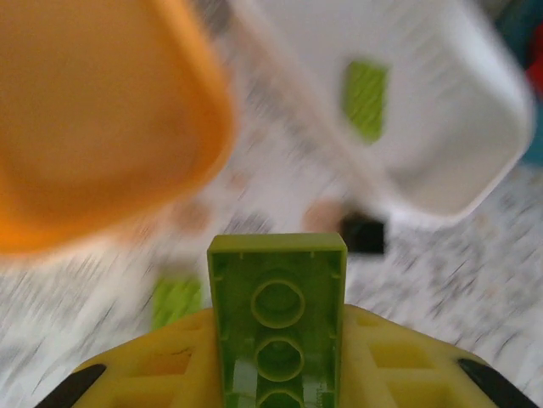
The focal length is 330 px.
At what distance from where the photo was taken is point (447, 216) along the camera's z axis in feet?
0.73

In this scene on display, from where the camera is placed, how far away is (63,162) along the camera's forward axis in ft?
0.70

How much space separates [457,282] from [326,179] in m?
0.15

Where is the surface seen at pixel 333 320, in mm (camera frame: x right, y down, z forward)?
(14, 28, 79)

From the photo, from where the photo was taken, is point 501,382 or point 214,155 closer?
point 501,382

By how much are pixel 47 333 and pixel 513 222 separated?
1.311 feet

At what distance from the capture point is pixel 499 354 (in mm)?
295

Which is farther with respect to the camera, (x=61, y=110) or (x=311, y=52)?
(x=311, y=52)

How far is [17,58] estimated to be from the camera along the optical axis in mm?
215

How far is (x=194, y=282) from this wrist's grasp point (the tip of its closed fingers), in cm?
13.1

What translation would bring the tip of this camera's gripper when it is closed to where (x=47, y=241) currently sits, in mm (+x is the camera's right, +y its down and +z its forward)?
(-124, -14, 83)

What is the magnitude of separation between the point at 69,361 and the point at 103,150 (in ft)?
0.45

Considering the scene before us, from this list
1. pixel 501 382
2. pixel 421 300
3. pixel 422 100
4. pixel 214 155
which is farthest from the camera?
pixel 422 100

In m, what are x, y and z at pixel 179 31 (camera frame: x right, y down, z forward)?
(-0.058, -0.106, 0.201)

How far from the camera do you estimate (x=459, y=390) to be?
5.4 centimetres

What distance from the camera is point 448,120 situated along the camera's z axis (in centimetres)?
30.8

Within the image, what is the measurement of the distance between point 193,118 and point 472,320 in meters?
0.29

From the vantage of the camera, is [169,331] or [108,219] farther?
[108,219]

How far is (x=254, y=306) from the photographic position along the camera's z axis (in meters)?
0.07

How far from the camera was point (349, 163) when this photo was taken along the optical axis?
0.763 ft

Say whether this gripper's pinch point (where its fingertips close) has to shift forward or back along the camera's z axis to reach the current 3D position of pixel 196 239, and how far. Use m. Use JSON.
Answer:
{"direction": "forward", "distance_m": 0.142}

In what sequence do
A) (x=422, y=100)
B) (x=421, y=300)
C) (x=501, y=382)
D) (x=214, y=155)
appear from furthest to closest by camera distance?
(x=422, y=100) → (x=421, y=300) → (x=214, y=155) → (x=501, y=382)

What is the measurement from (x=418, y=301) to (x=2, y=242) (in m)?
0.30

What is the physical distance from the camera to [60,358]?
0.20m

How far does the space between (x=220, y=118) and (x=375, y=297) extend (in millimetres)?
186

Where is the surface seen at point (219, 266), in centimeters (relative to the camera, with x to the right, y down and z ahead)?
(-1.2, 1.4, 7.4)

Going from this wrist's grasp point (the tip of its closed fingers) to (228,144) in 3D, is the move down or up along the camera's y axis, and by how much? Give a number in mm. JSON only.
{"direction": "up", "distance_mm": 67}
